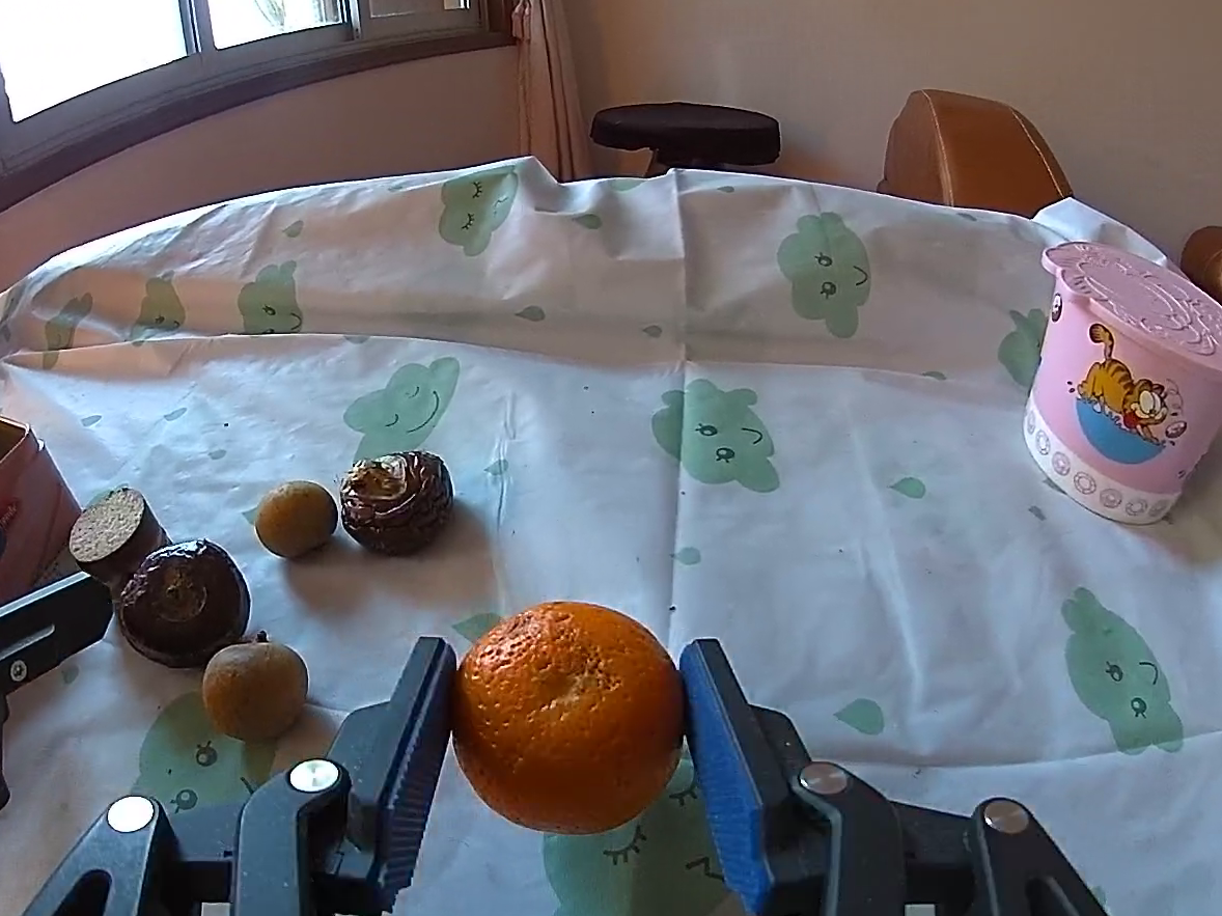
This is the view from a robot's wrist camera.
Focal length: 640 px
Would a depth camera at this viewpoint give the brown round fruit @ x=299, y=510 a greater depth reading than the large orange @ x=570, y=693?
yes

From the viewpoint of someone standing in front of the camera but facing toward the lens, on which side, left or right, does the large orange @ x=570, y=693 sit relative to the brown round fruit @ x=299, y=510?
left

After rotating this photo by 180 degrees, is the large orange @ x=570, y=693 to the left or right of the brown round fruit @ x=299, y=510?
left

